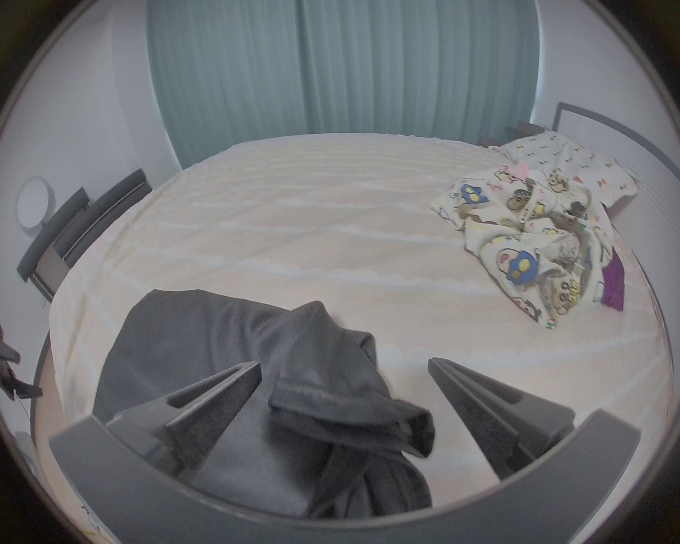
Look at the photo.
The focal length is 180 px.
Q: So how far away from us is pixel (x=358, y=145) in this picture in centimeters? Round it.
A: 62
Q: Estimate the distance between the camera and pixel (x=374, y=158). (in centimeters) Round it.
A: 48
Q: Need depth of pixel (x=412, y=124) from the camera. (in centimeters) Round it.
A: 100
Q: How much distance lies between pixel (x=412, y=124) and pixel (x=374, y=158), point to point in centimeters? Round it.
A: 95
